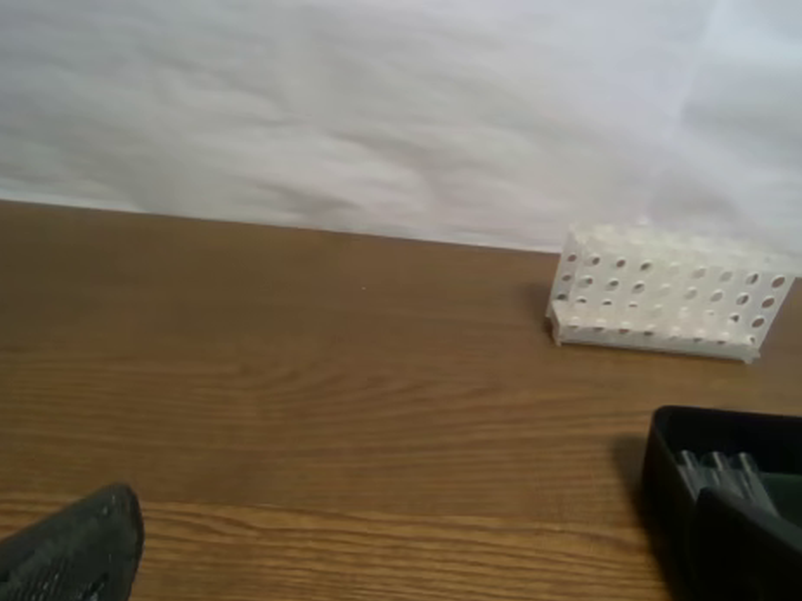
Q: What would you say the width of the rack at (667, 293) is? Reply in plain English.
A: Just about 100 mm.
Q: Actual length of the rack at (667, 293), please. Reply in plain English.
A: It comes to about 191 mm.
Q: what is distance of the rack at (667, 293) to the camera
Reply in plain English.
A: It's 461 mm away.
